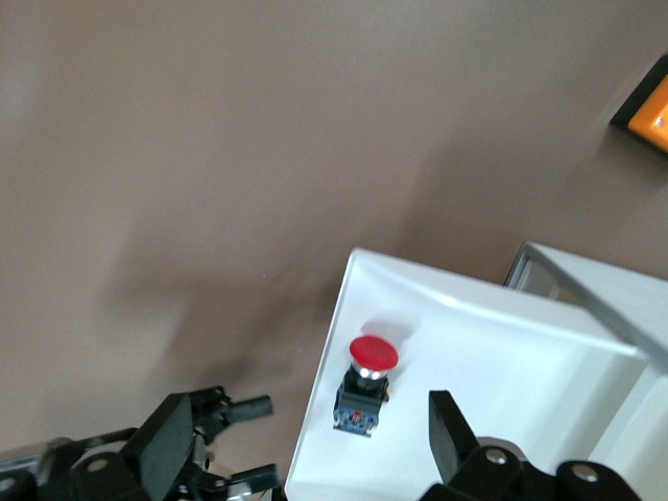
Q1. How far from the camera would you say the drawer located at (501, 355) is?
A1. Approximately 32.6 centimetres.

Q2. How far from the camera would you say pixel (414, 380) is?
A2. Approximately 34.1 centimetres.

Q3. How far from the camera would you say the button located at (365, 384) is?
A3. Approximately 31.6 centimetres.

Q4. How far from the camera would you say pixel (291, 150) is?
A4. Approximately 42.8 centimetres.

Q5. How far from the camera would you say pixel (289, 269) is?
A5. Approximately 47.7 centimetres.

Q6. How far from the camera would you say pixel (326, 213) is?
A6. Approximately 45.0 centimetres.

